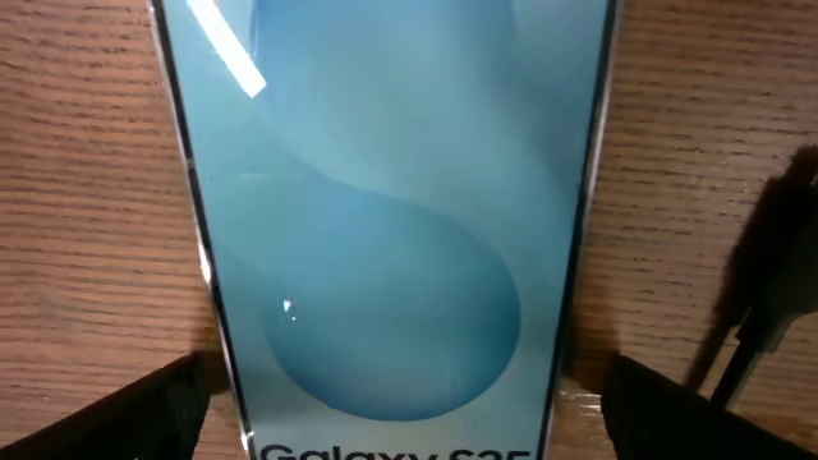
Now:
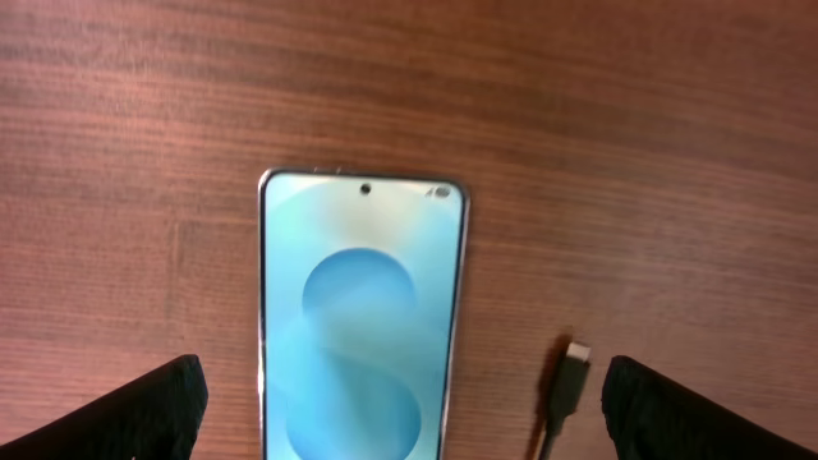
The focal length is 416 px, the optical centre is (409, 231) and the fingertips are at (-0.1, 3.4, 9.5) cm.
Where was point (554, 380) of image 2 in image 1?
[778, 243]
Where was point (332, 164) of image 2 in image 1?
out of view
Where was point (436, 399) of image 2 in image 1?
[554, 272]
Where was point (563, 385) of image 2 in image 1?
[801, 259]
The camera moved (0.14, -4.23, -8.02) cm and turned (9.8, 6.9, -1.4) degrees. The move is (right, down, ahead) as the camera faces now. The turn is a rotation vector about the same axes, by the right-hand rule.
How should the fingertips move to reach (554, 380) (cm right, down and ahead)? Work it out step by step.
Same point in image 1: (778, 243)
Lens distortion: small
Corrected for the turn = (778, 243) rotated by (-9.8, -6.9, 1.4) degrees = (702, 319)
Parallax in x = 702 - 554 = 148 px
Pixels from centre = 702 - 409 = 293 px
Depth = (focal length * move right - pixels from centre * move ahead) / parallax = (416 * 0.14 - 293 * (-8.02)) / 148 = (58.24 - (-2349.86)) / 148 = 2408.1 / 148 = 16.3 cm
Right of the camera = (x - centre x) * depth / focal length = (554 - 409) * 16.3 / 416 = 5.7 cm
Down from the camera = (y - centre y) * depth / focal length = (380 - 231) * 16.3 / 416 = 5.8 cm
Offset = (right, down, depth) - fingertips = (5.7, 5.8, 16.3) - (-0.1, 3.4, 9.5) = (5.8, 2.4, 6.8) cm
Between the fingers? no
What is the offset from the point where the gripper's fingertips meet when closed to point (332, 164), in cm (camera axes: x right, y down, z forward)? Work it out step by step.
Same point in image 1: out of view, so can't triangulate
Depth by eye ~ 14.3 cm
Right of the camera = (x - centre x) * depth / focal length = (332 - 409) * 14.3 / 416 = -2.6 cm
Down from the camera = (y - centre y) * depth / focal length = (164 - 231) * 14.3 / 416 = -2.3 cm
Offset = (right, down, depth) - fingertips = (-2.6, -2.3, 14.3) - (-0.1, 3.4, 9.5) = (-2.5, -5.7, 4.8) cm
Between the fingers? no
